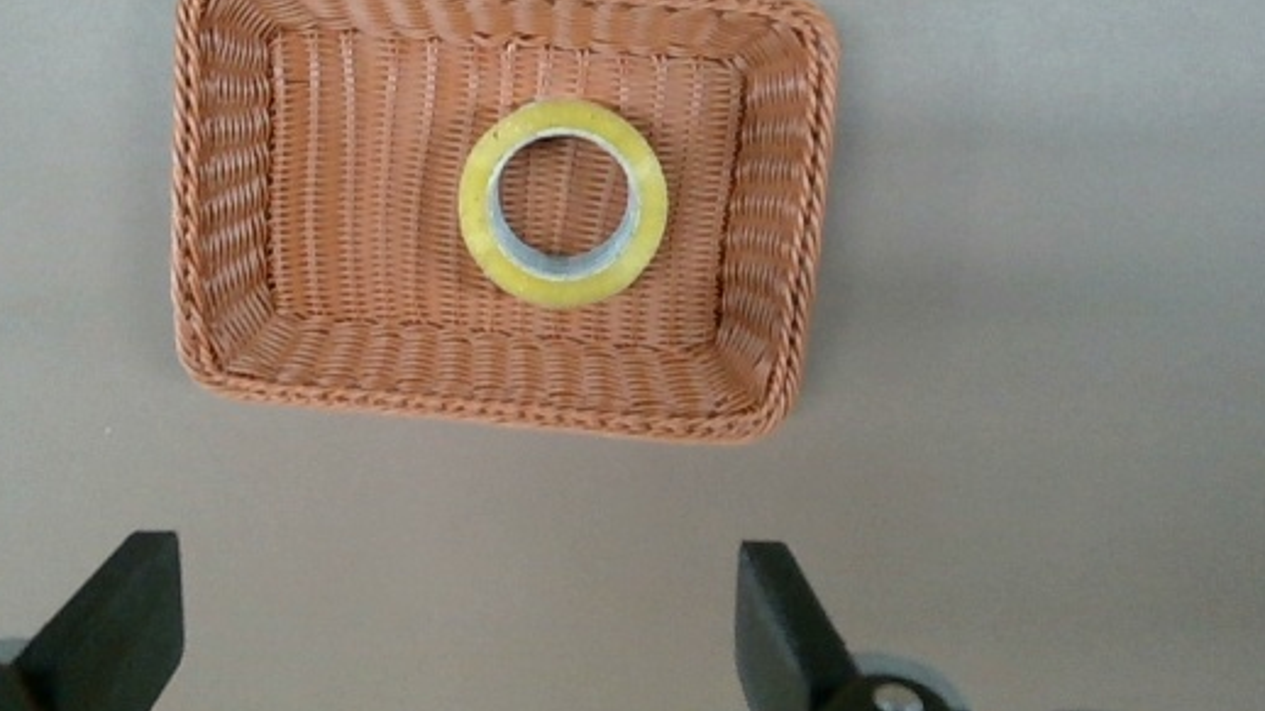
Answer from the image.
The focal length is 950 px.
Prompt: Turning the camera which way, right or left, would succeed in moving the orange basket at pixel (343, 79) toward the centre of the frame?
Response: left

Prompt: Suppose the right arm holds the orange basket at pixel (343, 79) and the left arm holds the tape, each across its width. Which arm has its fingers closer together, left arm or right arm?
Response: left arm

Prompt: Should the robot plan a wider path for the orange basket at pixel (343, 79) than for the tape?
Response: yes

